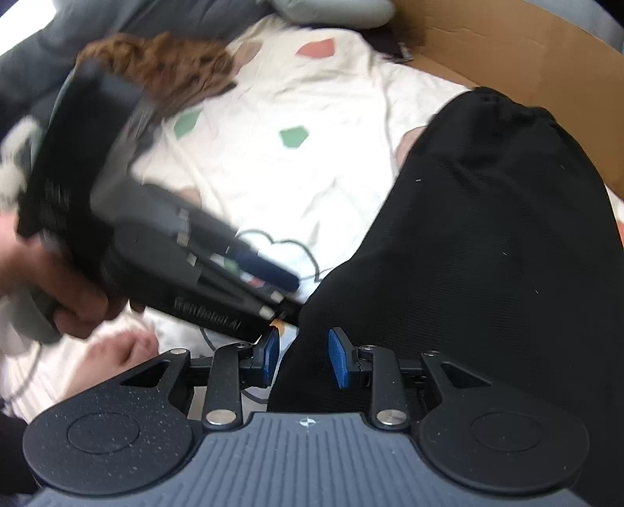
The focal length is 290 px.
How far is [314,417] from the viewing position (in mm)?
58

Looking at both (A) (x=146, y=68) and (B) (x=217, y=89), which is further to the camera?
(B) (x=217, y=89)

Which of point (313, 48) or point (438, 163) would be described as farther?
point (313, 48)

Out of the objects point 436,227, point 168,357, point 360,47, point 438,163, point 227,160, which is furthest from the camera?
point 360,47

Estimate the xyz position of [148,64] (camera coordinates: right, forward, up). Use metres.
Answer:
(-0.295, 0.374, 0.370)

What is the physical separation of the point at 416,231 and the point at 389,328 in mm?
93

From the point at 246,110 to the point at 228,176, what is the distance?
15.6cm

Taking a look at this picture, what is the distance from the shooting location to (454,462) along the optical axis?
4.0cm

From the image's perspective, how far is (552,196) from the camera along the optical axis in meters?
0.241

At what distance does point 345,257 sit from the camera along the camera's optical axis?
256mm

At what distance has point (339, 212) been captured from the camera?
0.282 m

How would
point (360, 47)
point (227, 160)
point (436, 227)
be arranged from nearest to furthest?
point (436, 227)
point (227, 160)
point (360, 47)

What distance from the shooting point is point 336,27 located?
1.503ft

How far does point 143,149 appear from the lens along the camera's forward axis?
0.422 meters

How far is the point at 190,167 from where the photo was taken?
1.227ft

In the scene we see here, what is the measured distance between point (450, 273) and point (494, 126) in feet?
0.790

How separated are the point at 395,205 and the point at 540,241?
15.7 cm

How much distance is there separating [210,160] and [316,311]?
0.289 metres

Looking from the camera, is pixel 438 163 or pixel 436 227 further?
pixel 438 163

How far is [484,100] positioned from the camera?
0.296 metres

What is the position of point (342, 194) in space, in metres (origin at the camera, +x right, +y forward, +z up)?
(0.032, 0.297, 0.076)

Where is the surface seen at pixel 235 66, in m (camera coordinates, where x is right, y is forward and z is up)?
(-0.162, 0.503, 0.433)

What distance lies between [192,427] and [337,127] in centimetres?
38.7
